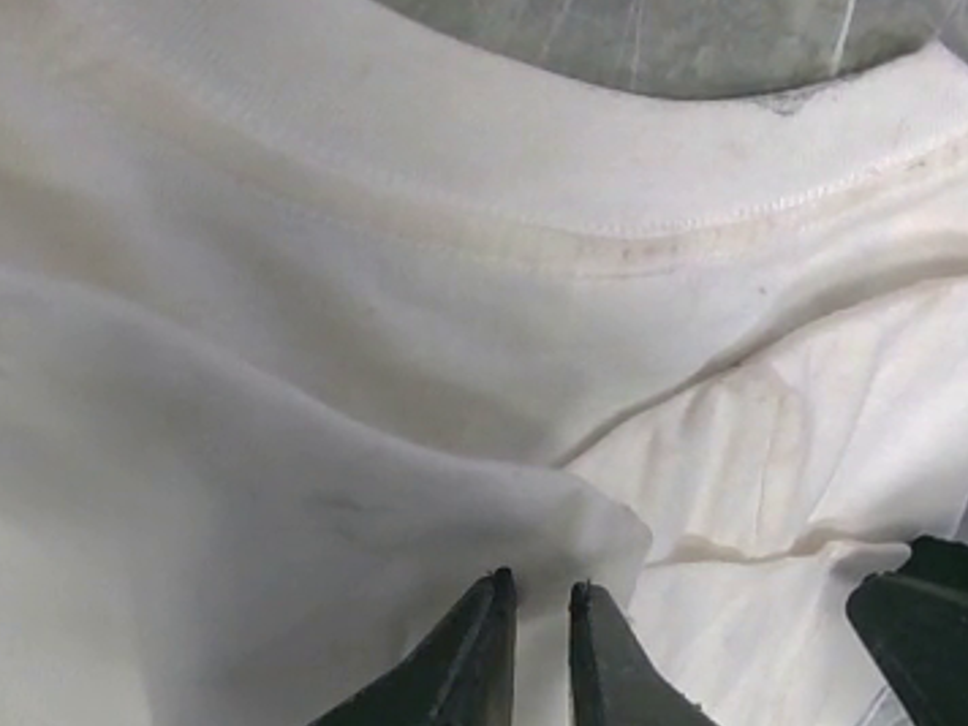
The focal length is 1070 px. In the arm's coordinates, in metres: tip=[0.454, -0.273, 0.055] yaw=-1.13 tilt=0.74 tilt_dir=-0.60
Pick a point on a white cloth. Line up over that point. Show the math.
White cloth: at (186, 308)
Spot straight below the gripper: (436, 516)
Offset right in the picture ≈ -0.031 m
Offset up in the picture ≈ 0.041 m
Picture right, in the arm's axes = (cos(yaw), sin(yaw)) = (cos(-1.13), sin(-1.13)) = (0.427, -0.904)
Picture up, in the arm's axes = (-sin(yaw), cos(yaw)) = (0.904, 0.427)
Move = offset right * picture right + offset up * picture up = -0.031 * (0.427, -0.904) + 0.041 * (0.904, 0.427) = (0.024, 0.046) m
New position = tip + move = (0.454, -0.273) + (0.024, 0.046) = (0.478, -0.227) m
Length of the move = sqrt(0.024^2 + 0.046^2) = 0.052 m
Already lined up (within 0.02 m)? 0.052 >= 0.02, so no
